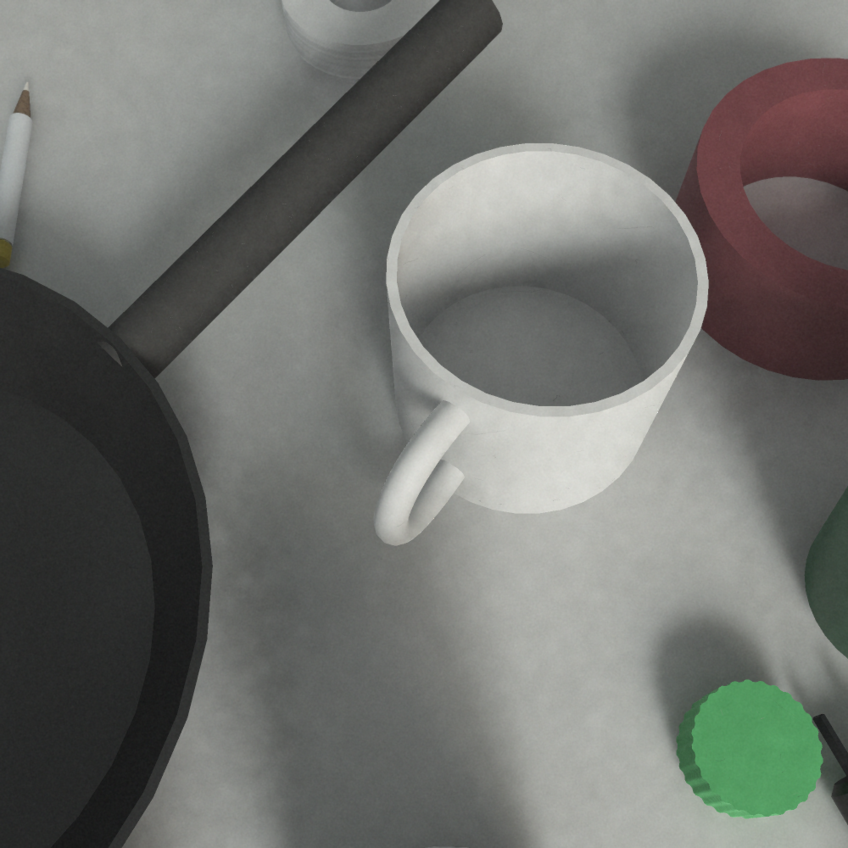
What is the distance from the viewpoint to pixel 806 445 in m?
0.335

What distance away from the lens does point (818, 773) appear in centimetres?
27.3

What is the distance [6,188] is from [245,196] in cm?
12.0

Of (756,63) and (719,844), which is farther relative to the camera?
(756,63)

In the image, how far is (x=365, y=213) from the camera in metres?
0.376

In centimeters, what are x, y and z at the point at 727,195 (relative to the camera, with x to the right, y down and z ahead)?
(10.1, -7.6, 32.0)

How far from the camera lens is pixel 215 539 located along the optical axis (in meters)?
0.323

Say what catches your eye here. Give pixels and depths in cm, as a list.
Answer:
- cap (750, 750): 27.6 cm

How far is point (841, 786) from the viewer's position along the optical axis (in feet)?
0.909

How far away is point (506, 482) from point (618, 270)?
0.084 metres

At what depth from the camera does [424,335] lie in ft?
1.146

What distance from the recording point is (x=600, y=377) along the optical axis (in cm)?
34.2

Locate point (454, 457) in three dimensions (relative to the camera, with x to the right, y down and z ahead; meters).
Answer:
(0.009, 0.010, 0.300)

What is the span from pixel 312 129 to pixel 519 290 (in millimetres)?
95

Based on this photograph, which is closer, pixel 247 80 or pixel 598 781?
pixel 598 781

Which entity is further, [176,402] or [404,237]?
[176,402]

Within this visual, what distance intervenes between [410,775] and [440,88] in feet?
0.734

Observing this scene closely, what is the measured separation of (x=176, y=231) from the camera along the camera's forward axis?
1.224 feet
